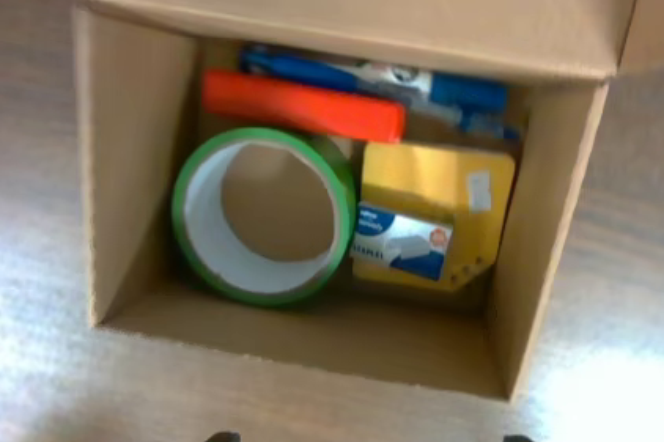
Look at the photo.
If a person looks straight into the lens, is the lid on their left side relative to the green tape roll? yes
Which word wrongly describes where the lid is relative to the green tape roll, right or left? left
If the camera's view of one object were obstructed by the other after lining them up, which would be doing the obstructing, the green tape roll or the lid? the lid
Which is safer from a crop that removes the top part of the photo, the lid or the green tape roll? the green tape roll
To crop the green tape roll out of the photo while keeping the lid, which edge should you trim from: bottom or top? bottom
